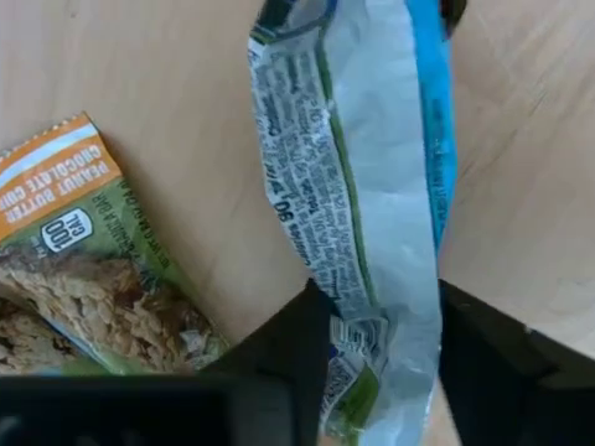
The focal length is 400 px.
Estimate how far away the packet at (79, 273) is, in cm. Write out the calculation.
Physical span ≈ 3.5 cm
Endpoints: (30, 304), (150, 230)
Span in the image = √((150 - 30)² + (304 - 230)²) = 141 px
Depth = focal length · physical span / span in the image = 400 · 3.5 / 141 = 9.9 cm
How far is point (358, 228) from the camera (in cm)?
8.5
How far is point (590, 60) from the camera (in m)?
0.089
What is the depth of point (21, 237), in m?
0.093
